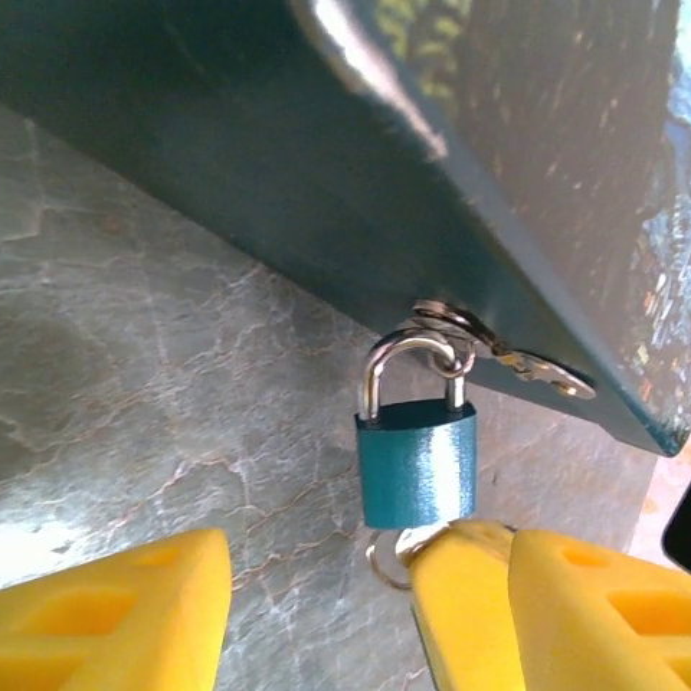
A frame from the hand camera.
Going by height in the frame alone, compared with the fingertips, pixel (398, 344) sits higher.
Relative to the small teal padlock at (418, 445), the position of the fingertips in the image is lower.
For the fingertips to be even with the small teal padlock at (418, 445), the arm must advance 2.3 centimetres.
